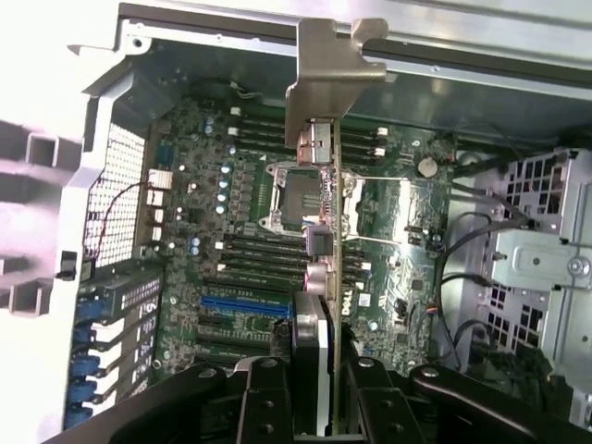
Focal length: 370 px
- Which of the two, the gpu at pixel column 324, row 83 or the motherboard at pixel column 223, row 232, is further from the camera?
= motherboard
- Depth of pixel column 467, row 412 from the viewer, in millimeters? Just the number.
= 88
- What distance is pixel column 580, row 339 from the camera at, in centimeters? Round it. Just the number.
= 30
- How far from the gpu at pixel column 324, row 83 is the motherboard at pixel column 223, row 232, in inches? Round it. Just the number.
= 11
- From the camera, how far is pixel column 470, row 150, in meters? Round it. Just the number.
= 0.39
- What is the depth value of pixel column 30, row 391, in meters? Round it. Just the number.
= 0.39
